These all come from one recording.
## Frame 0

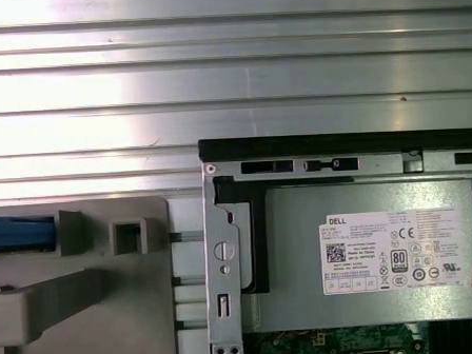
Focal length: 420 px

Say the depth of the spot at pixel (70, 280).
31.6 cm
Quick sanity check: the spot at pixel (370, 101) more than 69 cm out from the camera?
No
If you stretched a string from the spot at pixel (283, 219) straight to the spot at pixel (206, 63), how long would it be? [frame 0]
22.3 cm
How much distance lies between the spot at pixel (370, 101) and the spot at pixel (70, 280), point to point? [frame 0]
30.0 cm
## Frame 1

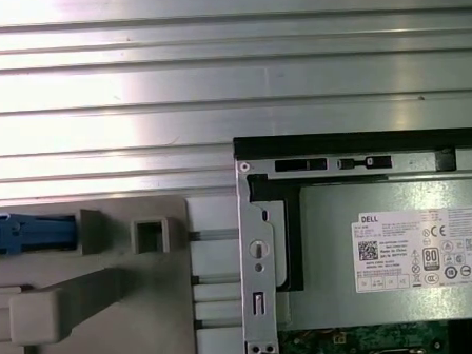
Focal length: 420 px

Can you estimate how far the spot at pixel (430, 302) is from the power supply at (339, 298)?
4.9 cm
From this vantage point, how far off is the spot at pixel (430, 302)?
21.3 cm
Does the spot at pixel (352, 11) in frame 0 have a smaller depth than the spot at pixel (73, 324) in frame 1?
No
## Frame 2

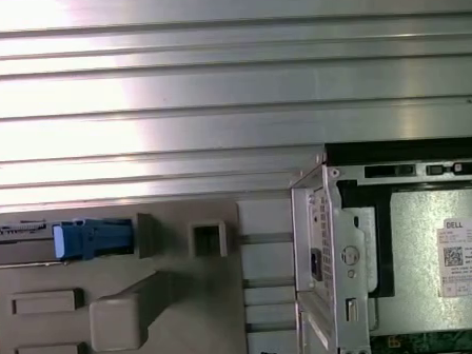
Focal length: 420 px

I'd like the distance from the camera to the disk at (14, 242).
22.4 cm
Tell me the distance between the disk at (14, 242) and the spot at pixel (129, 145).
17.6 cm
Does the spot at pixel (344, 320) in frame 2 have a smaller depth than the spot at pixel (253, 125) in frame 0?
Yes
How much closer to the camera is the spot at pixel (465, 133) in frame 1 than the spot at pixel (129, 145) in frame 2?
17.5 cm
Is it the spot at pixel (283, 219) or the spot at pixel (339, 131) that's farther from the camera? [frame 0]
The spot at pixel (339, 131)
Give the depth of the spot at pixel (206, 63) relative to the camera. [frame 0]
39.6 cm
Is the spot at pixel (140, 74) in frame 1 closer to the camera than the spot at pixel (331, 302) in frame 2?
No
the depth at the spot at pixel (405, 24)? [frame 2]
39.4 cm
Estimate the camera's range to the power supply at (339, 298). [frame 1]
21.5 cm
